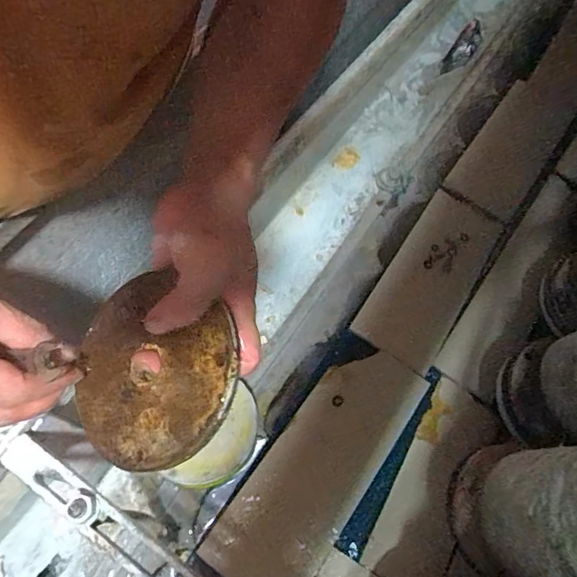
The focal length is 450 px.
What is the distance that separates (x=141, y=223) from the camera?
1.790ft

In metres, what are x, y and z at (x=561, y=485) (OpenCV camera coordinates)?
(0.176, 0.127, 0.289)

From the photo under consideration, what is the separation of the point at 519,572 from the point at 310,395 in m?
0.262

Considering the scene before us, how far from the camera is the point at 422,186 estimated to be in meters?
0.650

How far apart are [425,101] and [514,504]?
0.626 m

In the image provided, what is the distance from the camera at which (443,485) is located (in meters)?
0.489

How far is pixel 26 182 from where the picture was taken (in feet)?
0.904

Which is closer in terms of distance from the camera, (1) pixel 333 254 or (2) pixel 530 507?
(2) pixel 530 507

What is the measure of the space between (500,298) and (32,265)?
1.782ft

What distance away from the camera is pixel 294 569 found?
1.509 feet

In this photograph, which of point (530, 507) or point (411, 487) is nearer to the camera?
point (530, 507)

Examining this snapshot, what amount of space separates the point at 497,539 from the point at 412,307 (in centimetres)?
28.6

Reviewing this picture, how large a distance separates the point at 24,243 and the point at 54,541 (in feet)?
1.031

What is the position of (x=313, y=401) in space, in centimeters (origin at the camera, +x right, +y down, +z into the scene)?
(3.0, 13.3, 52.7)

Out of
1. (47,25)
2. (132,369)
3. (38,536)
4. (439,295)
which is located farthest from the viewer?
(439,295)

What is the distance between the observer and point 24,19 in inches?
7.41

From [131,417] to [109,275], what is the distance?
0.317 metres

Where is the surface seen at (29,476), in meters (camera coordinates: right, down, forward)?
(-0.196, 0.142, 0.340)

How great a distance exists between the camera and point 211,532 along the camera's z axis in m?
0.473

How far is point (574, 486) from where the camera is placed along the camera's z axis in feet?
0.913

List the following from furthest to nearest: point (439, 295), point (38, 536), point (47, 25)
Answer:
point (439, 295) → point (38, 536) → point (47, 25)

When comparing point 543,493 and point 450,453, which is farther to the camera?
point 450,453

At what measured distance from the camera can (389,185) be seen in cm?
65.8
